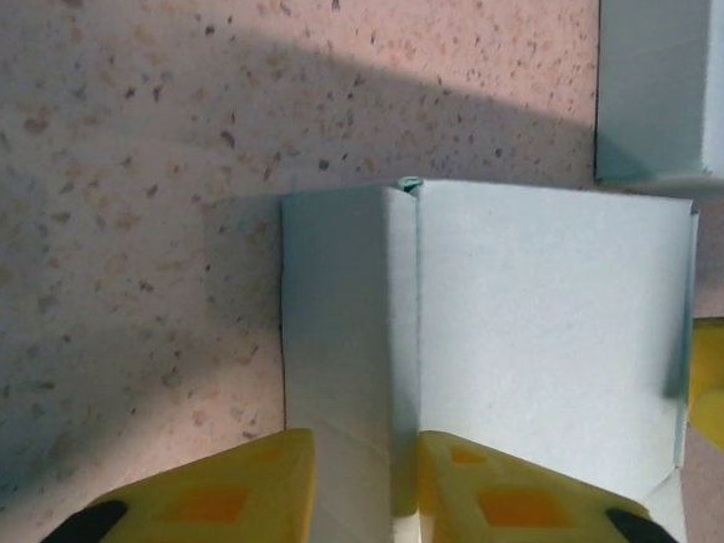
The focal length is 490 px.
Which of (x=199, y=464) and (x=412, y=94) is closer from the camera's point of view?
(x=199, y=464)

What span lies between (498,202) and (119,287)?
0.079 meters

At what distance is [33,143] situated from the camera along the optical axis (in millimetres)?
84

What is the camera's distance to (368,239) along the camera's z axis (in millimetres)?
90

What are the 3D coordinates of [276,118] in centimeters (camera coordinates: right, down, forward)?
(-2.0, -3.6, 11.4)

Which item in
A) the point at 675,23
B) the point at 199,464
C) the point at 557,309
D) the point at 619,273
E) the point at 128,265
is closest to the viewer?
the point at 199,464

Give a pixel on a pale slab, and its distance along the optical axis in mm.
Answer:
[679,76], 184 mm

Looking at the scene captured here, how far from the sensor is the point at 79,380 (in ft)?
0.299

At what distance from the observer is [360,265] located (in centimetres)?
9.2

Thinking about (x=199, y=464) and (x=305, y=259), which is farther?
(x=305, y=259)

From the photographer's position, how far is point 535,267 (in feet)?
0.373

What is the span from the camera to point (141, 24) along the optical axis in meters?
0.094

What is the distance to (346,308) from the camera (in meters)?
0.097

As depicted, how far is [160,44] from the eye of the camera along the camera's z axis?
0.315 feet

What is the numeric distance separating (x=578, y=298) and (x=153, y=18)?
0.118m

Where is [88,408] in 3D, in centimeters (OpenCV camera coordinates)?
(-5.3, 2.6, 9.2)

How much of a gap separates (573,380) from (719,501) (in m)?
0.379

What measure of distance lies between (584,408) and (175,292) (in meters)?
0.111
